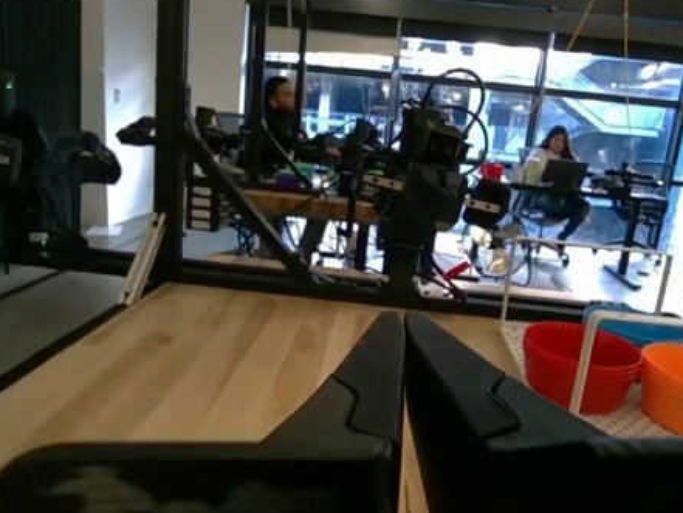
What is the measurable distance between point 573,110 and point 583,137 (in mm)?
253

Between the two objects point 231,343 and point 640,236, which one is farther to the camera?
point 640,236

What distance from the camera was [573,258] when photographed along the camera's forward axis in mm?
4610

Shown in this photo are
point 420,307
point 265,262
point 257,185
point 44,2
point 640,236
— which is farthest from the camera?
point 640,236

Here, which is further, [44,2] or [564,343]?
[44,2]

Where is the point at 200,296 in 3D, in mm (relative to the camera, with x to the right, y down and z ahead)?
(-205, 59, 750)

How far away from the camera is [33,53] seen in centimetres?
308.6

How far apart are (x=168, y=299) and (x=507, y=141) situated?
4.389 metres

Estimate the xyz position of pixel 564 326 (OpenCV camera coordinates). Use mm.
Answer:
(262, 82, 580)

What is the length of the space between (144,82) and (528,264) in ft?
11.344

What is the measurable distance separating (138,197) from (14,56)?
52.03 inches

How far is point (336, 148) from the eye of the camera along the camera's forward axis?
1880 mm

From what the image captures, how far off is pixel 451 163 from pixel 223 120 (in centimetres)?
161.0

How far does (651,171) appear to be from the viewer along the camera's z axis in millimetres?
4429

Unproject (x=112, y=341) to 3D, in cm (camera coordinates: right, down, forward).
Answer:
(-25.8, 9.6, 58.2)

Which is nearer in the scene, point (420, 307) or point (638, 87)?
point (420, 307)

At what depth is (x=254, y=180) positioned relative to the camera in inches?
74.39

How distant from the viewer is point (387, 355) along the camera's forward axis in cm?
8.3

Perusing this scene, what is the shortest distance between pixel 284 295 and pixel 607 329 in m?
0.454

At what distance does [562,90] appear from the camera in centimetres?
443.9

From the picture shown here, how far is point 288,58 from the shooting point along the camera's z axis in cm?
434.2

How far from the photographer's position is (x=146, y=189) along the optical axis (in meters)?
4.110

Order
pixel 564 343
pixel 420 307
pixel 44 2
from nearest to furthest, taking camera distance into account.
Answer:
pixel 564 343, pixel 420 307, pixel 44 2
